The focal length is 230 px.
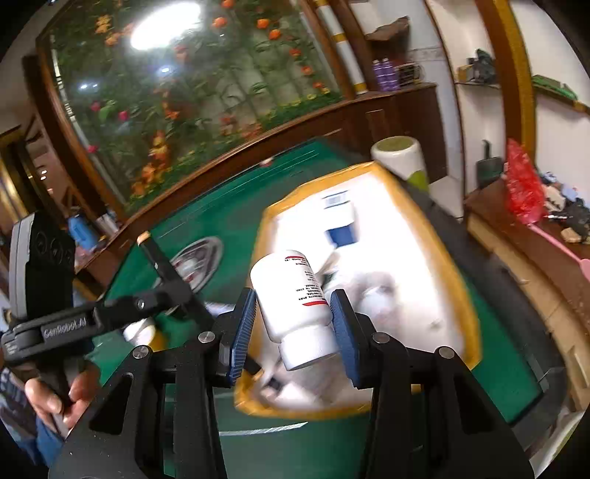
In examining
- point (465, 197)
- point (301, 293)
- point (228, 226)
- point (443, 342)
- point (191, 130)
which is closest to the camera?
point (301, 293)

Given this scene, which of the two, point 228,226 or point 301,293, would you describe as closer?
point 301,293

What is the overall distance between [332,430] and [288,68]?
1.600 m

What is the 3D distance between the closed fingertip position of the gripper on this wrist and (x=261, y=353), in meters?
0.119

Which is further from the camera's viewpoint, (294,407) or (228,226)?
(228,226)

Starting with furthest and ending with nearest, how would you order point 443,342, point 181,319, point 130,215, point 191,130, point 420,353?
1. point 130,215
2. point 191,130
3. point 181,319
4. point 443,342
5. point 420,353

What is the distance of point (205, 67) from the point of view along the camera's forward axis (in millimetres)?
1026

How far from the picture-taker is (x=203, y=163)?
135.6cm

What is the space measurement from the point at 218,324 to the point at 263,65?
5.015 ft

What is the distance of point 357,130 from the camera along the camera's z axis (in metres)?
1.284

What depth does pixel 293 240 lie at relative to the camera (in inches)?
13.14

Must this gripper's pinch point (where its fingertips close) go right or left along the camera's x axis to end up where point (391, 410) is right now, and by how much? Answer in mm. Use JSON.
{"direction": "right", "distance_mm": 25}

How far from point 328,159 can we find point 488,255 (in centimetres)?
44.2

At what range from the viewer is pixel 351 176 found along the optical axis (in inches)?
13.03

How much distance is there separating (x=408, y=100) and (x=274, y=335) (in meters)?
1.528

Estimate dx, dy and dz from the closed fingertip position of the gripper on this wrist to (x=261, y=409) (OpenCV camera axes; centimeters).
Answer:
(-2.5, 9.6, 1.4)

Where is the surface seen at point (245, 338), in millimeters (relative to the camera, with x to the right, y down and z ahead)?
(-19, 40, 87)

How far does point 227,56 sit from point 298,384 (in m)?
1.578

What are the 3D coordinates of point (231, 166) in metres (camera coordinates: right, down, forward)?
(-0.365, -0.452, 1.288)

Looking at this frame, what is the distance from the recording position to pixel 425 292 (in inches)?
7.50

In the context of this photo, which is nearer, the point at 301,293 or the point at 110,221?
the point at 301,293

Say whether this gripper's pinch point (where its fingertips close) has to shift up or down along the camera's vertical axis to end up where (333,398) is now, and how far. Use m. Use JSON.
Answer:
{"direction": "down", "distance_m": 0.096}

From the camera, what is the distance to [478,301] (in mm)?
158

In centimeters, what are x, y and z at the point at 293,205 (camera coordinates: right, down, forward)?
(0.2, -5.9, 36.5)

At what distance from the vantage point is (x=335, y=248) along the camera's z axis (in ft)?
0.852

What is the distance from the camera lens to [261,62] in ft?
3.561

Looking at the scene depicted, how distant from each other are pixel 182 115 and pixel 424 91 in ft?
5.108
